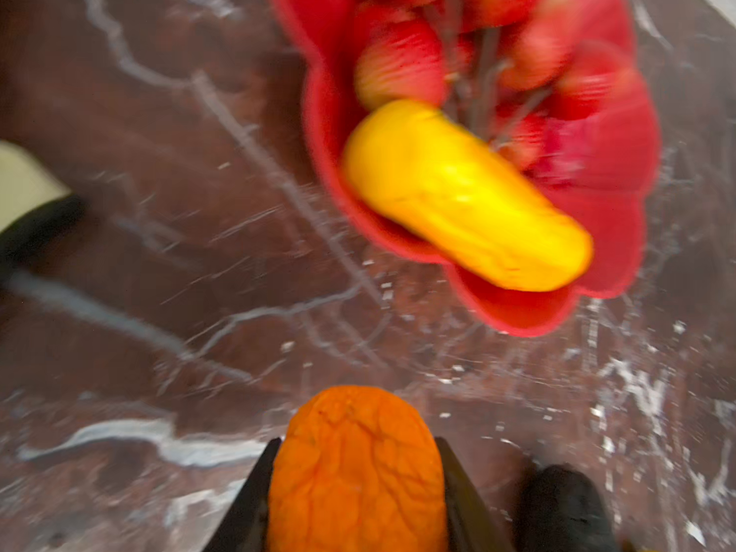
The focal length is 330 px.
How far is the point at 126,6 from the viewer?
0.141m

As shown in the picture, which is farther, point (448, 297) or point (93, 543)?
point (448, 297)

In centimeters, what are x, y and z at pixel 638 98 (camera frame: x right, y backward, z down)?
(18.2, -22.6, -11.2)

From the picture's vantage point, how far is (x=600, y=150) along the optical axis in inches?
9.24

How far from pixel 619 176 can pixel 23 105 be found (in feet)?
1.039

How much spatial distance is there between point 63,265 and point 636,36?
1.621 feet

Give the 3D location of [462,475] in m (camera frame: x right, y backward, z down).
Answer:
(0.020, -0.074, 0.040)

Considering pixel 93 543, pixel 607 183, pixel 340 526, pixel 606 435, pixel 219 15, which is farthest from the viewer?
pixel 606 435

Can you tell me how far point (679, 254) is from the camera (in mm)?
327

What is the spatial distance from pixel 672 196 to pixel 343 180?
0.373m

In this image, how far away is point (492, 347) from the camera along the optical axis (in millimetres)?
213

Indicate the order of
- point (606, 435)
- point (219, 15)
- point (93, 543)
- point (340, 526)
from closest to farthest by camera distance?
point (340, 526) < point (93, 543) < point (219, 15) < point (606, 435)

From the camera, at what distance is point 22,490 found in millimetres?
114

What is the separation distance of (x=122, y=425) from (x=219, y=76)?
0.148 metres

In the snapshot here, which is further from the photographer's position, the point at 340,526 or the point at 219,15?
the point at 219,15

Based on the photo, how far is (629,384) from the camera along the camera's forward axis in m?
0.271

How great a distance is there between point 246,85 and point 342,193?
8.8 cm

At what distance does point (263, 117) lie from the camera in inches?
6.42

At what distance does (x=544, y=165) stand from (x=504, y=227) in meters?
0.106

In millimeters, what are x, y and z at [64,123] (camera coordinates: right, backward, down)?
(-121, -128, -57)

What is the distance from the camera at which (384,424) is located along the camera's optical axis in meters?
0.081

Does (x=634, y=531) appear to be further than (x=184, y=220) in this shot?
Yes

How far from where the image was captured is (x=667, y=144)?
34.1 cm
